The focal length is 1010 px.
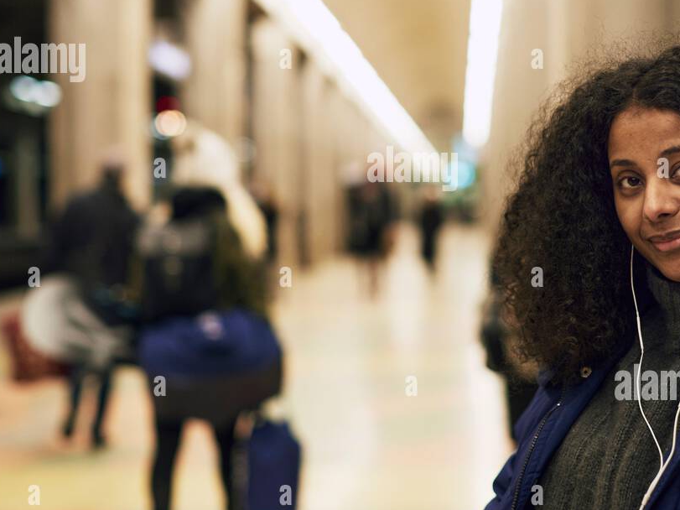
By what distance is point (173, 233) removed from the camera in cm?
444

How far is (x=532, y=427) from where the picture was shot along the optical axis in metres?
1.82

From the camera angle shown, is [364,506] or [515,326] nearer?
[515,326]

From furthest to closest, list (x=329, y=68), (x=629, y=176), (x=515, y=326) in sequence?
(x=329, y=68), (x=515, y=326), (x=629, y=176)

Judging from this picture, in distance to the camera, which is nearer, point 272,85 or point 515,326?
point 515,326

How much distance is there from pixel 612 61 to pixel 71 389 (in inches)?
237

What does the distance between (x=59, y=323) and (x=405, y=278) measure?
56.5 ft

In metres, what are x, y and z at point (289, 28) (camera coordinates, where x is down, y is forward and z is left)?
(-5.10, 22.57, 1.13)

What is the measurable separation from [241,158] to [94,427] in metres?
10.5

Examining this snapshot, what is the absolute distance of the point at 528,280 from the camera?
6.56 feet

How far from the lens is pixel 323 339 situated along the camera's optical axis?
41.7 ft

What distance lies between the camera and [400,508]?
17.1ft

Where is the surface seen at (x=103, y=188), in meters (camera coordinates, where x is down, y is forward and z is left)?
(-0.48, 7.30, 1.68)

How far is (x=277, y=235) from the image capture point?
62.7ft

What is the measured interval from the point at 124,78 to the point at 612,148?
9130 mm

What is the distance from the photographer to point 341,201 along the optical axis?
34851mm

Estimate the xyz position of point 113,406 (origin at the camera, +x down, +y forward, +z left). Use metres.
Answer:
(1.27, 8.74, 1.90)

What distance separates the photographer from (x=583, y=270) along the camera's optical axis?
1.87 m

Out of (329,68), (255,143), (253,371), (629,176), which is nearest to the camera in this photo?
(629,176)

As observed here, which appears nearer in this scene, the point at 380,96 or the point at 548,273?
the point at 548,273

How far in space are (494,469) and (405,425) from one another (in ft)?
4.80

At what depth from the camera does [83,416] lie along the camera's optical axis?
8083 millimetres

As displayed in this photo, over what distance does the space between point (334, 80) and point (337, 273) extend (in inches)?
360
